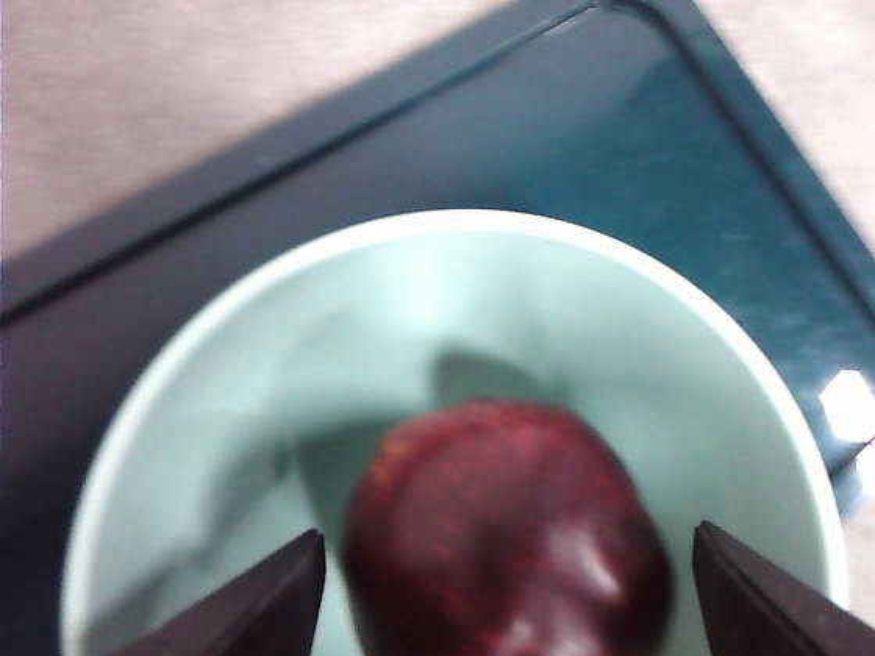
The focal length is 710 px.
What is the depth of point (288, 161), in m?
0.173
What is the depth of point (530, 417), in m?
0.125
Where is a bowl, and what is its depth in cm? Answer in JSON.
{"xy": [238, 445], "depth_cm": 13.7}
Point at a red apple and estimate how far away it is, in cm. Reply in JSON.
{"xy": [508, 569], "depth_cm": 10.7}
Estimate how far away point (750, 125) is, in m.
0.205
